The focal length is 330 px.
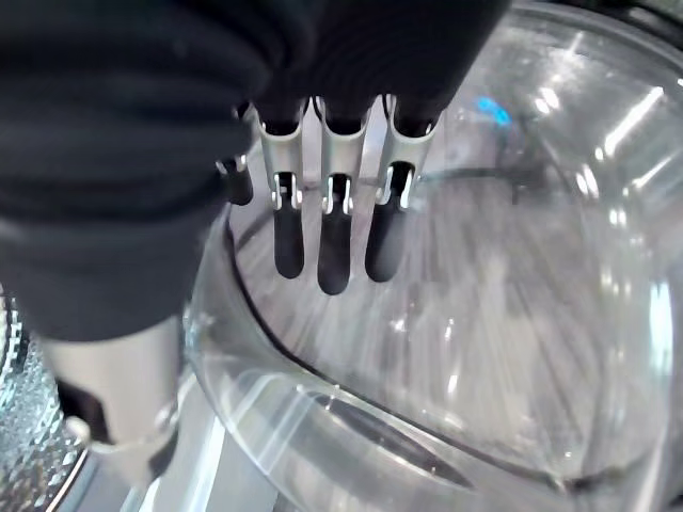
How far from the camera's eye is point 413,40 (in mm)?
65

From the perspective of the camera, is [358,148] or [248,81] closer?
[248,81]

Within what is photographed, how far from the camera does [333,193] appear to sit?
14.0 centimetres

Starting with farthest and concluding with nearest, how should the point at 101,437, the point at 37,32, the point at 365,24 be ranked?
the point at 101,437
the point at 365,24
the point at 37,32

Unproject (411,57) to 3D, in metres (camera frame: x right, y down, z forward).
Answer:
(0.016, -0.045, 0.069)

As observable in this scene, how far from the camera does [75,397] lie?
7.6 centimetres

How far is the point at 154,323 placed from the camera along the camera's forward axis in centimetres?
7.4

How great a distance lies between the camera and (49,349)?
0.222 feet

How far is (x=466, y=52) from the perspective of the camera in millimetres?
70

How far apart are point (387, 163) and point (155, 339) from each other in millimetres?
96

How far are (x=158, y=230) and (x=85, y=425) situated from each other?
56 millimetres

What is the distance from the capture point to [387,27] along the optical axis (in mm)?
62

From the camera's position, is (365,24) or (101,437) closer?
(365,24)

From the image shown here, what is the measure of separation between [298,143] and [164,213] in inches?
3.34

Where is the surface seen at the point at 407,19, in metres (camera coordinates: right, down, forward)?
(0.013, -0.047, 0.062)

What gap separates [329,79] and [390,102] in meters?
0.042

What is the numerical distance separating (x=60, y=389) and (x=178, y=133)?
6.4 cm

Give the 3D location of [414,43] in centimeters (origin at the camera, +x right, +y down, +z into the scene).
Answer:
(1.6, -4.6, 6.6)

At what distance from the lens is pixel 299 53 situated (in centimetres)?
6.2

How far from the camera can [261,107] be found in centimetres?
10.1

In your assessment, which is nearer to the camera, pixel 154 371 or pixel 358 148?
pixel 154 371

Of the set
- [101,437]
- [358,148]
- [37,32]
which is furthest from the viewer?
[358,148]
